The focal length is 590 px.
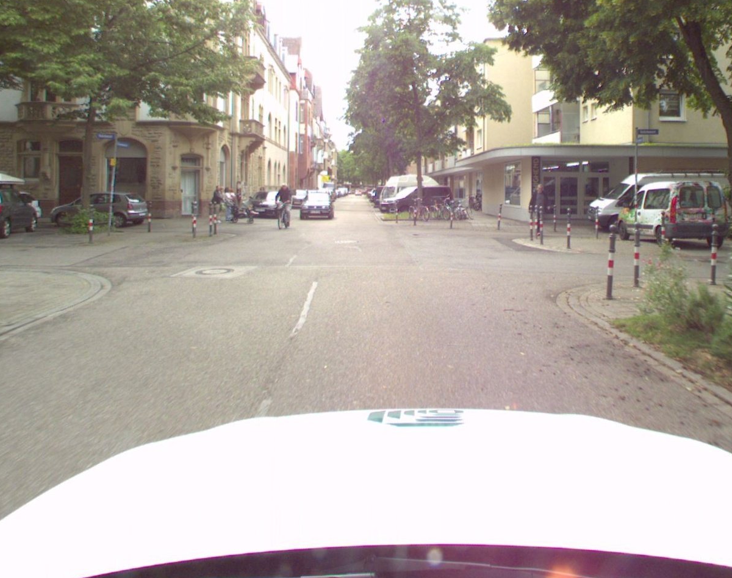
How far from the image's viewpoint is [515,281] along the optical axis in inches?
380

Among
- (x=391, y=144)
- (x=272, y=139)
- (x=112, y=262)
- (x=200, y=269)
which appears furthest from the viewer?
(x=391, y=144)

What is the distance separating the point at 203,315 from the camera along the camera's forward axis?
742 cm

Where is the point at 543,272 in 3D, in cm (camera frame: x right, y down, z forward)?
(328, -30, 1074)

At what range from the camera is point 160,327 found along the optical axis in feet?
22.3

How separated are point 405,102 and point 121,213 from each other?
15.0 m

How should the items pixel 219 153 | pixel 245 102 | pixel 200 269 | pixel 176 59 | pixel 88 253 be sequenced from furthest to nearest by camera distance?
pixel 245 102 > pixel 219 153 > pixel 176 59 > pixel 88 253 > pixel 200 269

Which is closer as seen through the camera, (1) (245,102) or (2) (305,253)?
(2) (305,253)

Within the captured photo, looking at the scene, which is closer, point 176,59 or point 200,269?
point 200,269

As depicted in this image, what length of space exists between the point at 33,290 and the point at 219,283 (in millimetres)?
2685

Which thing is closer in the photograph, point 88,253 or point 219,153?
point 88,253

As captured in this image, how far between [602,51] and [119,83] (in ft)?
50.8

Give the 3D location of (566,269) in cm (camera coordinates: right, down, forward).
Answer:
(393, -39, 1134)

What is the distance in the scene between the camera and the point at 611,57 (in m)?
14.5

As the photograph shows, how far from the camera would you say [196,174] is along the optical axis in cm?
2976

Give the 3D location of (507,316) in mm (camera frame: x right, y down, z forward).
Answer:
(1648, 295, 6859)

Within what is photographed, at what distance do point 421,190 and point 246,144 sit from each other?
10.7m

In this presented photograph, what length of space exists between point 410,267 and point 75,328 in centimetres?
578

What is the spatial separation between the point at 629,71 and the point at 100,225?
1685 centimetres

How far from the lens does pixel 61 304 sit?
8.42 m

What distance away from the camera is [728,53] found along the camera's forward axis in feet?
65.9

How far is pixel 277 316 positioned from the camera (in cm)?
714

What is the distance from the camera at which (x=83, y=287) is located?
9913mm
